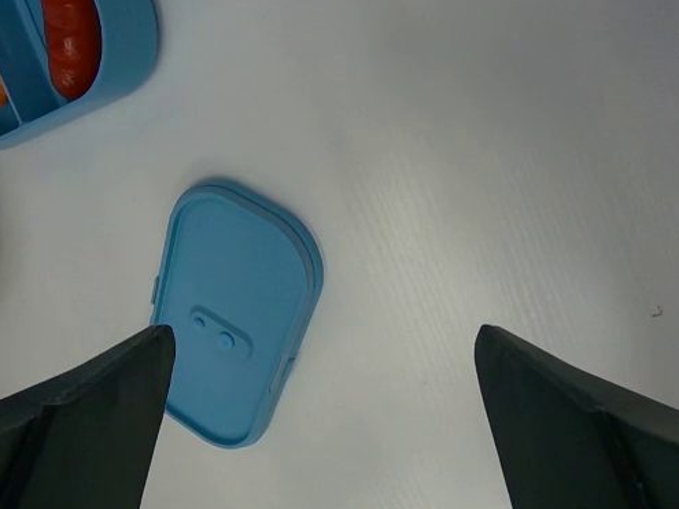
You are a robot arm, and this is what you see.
**Question:** To slide the blue lid until it touches the red sausage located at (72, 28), which way, left or right, must the blue lid be pushed as seen in the image?
**Answer:** left

**Question:** Splitting the image down the middle and listing items per half, on which half's list, left or right, does the red sausage not appear?
**Answer:** right

